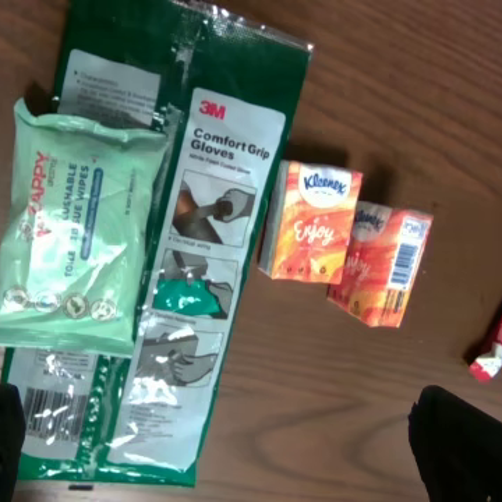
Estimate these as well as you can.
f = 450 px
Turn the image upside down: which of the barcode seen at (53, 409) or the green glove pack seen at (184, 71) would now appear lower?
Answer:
the green glove pack
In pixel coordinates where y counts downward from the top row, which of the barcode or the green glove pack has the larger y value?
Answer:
the barcode
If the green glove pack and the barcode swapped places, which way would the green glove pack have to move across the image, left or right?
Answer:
left
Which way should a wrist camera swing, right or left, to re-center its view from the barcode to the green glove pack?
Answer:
right
